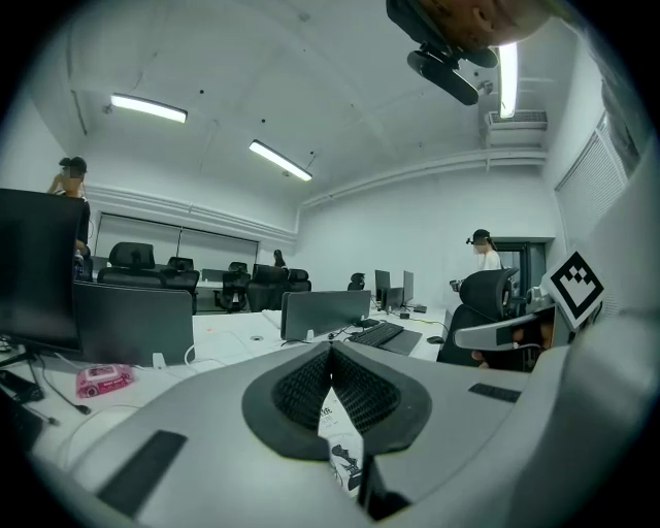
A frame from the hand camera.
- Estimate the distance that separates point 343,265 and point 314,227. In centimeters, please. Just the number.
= 138.5
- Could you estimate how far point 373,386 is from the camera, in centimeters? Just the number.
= 6.1
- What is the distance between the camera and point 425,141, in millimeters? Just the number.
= 1989
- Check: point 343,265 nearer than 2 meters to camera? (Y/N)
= N.
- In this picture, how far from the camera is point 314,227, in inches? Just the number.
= 151.2
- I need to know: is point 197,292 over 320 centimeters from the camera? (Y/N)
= N.
